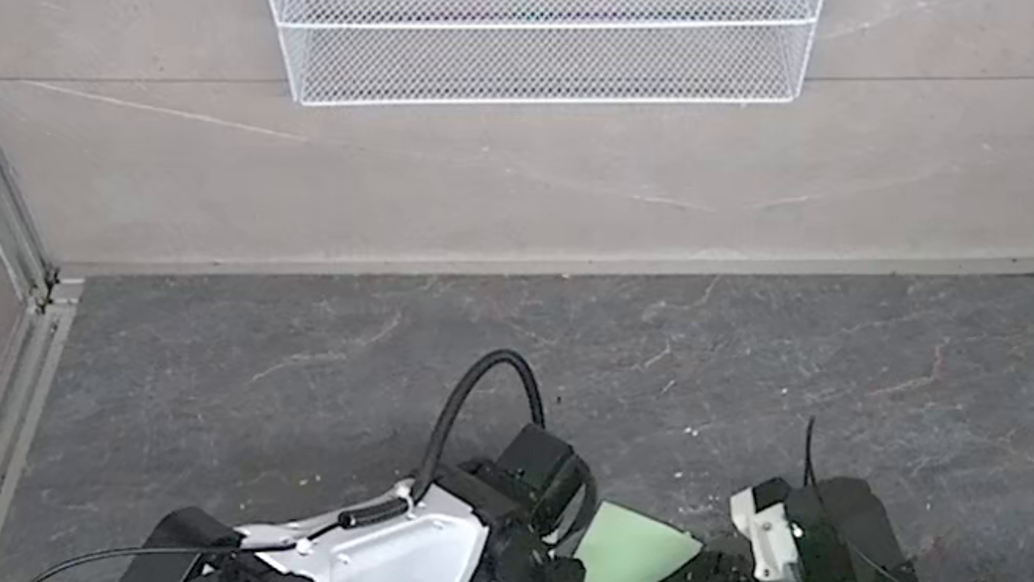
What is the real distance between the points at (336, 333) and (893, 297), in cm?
59.2
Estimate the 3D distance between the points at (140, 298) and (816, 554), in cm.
78.6
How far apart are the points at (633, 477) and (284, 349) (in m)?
0.383
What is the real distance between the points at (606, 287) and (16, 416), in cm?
61.3
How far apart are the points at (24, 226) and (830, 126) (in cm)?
84.2
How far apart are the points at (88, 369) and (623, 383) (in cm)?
53.8
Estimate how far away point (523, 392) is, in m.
0.882
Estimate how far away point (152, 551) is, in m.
0.539
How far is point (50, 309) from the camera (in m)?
1.237
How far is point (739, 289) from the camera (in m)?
1.224
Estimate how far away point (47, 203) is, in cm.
121.0
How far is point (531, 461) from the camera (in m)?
0.795
